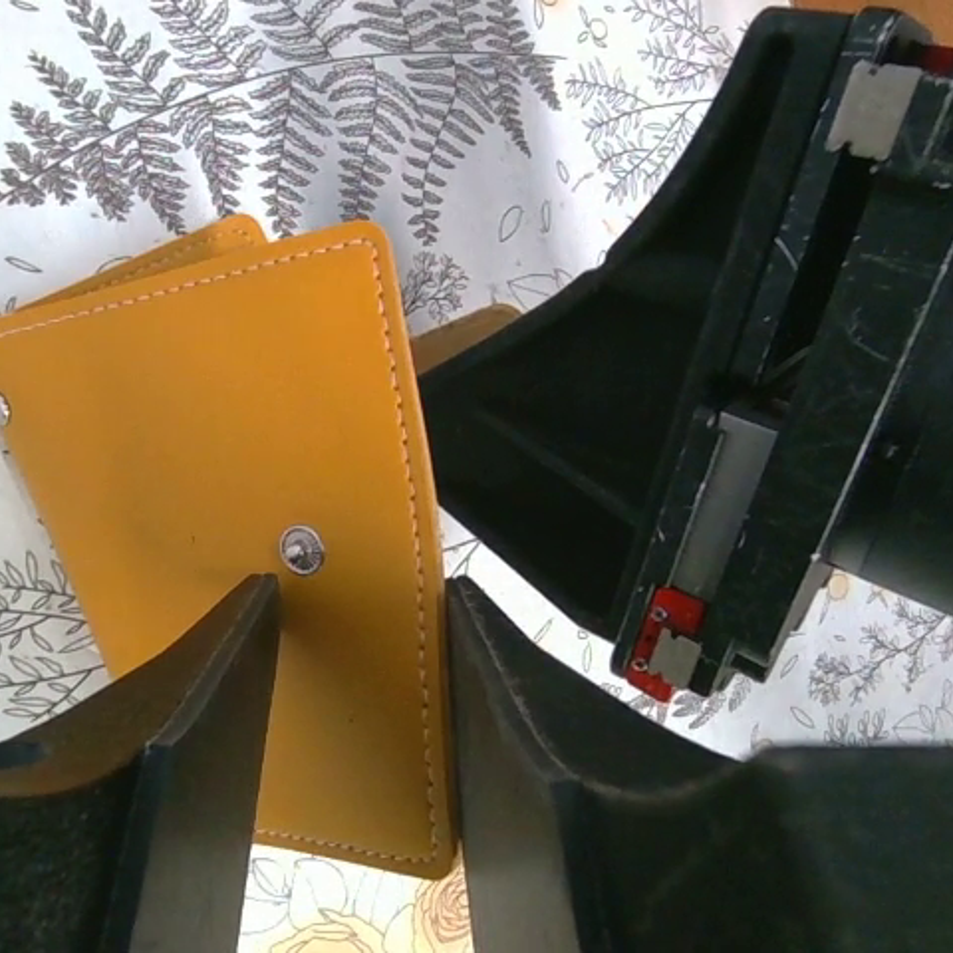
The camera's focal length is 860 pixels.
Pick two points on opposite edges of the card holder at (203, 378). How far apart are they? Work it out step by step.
Real span ≈ 12.8 cm
Edge pixels: (156, 251), (421, 874)
Apparent span = √((421 − 156)² + (874 − 251)²) = 677 px
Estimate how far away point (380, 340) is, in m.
0.120
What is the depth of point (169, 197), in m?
0.189
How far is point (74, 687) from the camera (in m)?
0.176
